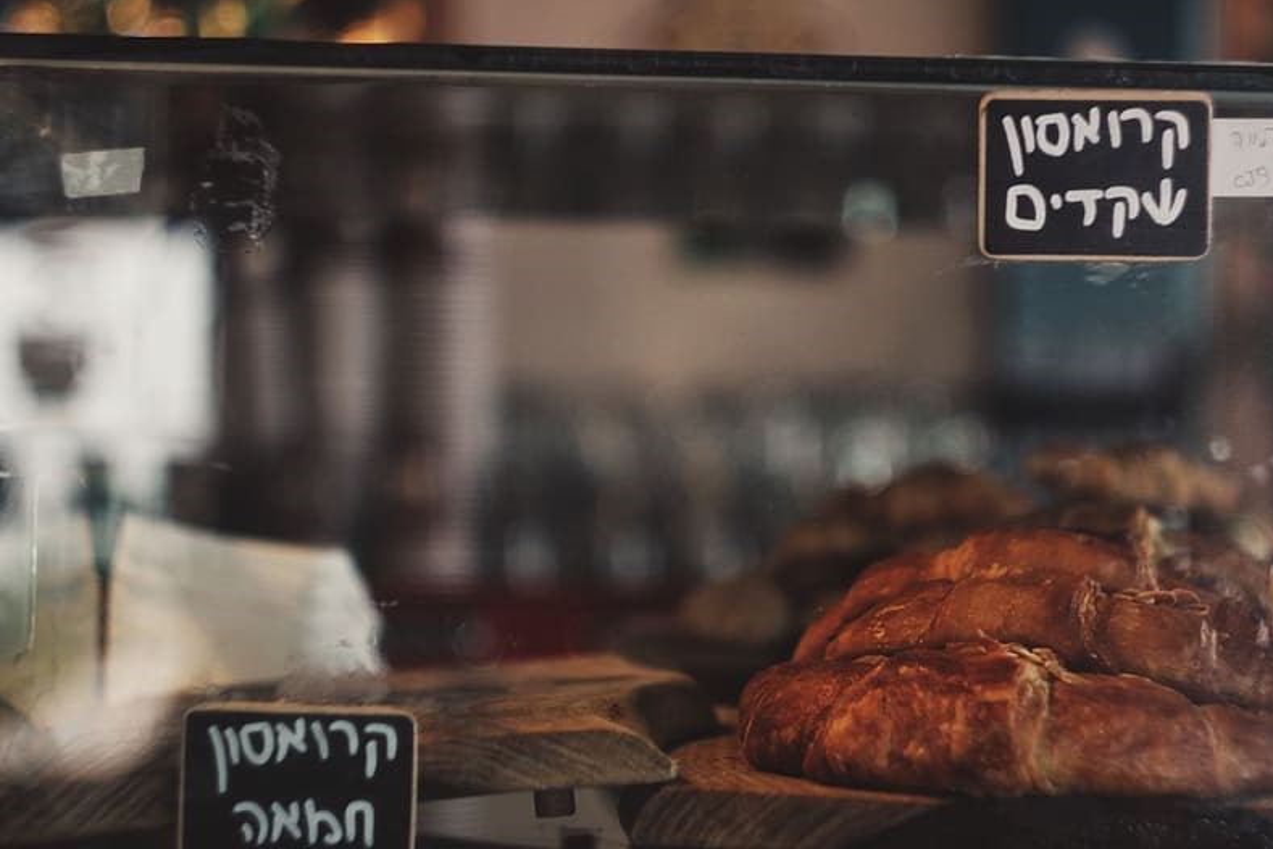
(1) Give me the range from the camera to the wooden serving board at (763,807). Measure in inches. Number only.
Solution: 25.3
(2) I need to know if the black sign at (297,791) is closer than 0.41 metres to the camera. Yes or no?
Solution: no
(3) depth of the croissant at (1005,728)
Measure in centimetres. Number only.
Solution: 62.4
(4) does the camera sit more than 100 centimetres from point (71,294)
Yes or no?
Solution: no
